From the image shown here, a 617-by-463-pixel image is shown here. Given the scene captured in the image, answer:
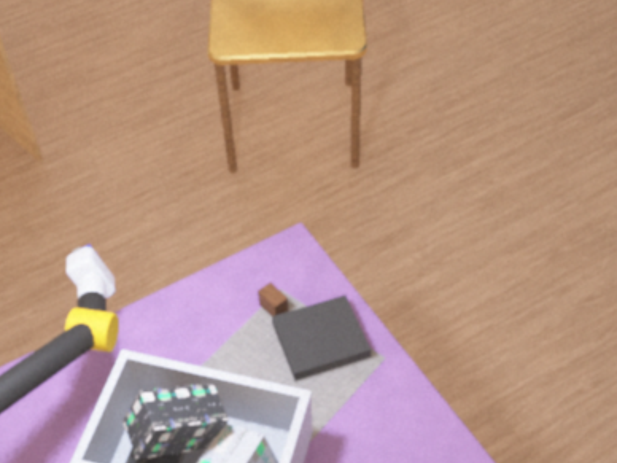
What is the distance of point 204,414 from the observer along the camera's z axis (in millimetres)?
1338

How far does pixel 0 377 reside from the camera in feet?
4.103

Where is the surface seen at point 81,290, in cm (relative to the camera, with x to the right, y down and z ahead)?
(-35.6, 9.2, 147.1)

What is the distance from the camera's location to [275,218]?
2815 mm

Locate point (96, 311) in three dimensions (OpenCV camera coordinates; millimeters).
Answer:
(-322, 121, 1420)

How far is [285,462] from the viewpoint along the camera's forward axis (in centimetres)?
131.3

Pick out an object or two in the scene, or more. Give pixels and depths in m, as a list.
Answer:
- block (272,299): 1.591 m
- box (320,338): 1.558 m

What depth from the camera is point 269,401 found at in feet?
4.648

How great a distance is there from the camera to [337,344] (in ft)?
5.082

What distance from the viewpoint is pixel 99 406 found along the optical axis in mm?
1378

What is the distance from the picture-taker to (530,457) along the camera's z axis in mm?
2298
